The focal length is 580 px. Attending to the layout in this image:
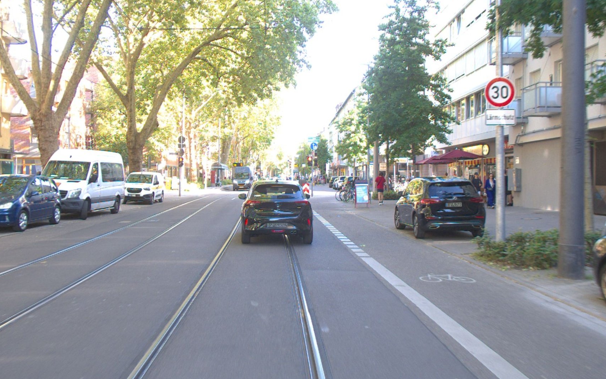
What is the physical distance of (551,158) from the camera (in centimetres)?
2441

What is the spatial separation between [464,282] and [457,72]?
101ft

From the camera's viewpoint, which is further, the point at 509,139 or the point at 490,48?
the point at 509,139

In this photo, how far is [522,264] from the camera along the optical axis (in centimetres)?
1056

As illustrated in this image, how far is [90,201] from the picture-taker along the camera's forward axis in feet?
72.9

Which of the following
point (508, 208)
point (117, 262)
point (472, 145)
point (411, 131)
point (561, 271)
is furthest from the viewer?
point (472, 145)

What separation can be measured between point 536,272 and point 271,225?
5.55 metres

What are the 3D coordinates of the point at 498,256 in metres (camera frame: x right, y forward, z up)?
(3.72, 11.06, -1.22)

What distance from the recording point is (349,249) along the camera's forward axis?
41.9ft

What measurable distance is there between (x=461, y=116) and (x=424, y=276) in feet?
96.1

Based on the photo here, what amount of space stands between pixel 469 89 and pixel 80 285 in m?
30.2

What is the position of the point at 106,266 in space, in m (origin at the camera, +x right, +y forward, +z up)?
(-3.47, 10.12, -1.29)

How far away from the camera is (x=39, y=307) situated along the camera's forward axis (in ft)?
22.6

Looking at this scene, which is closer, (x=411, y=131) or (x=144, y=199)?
(x=411, y=131)

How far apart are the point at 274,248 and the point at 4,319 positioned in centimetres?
681

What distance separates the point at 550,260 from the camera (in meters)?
10.3

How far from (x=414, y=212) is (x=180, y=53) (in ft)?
115

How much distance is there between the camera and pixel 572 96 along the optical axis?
9.01 meters

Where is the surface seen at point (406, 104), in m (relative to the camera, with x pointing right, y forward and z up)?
(5.56, 30.90, 4.36)

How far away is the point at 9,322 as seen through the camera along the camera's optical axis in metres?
6.24

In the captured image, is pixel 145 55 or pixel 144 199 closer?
pixel 144 199

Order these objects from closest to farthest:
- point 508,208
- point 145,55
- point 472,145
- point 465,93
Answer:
point 508,208 < point 465,93 < point 472,145 < point 145,55

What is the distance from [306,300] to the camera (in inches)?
291
